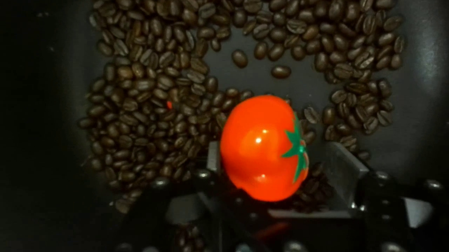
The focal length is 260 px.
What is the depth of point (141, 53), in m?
0.169
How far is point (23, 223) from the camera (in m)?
0.136
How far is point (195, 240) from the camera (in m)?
0.193
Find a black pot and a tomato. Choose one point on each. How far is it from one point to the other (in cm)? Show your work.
Black pot: at (60, 218), depth ≈ 15.1 cm
Tomato: at (262, 144), depth ≈ 13.2 cm
Difference in the image plane ≈ 12.4 cm
Depth difference = 15.1 − 13.2 = 1.9 cm
Straight-line distance = √(difference in the image plane² + depth difference²) = √(12.4² + 1.9²) = 12.5 cm
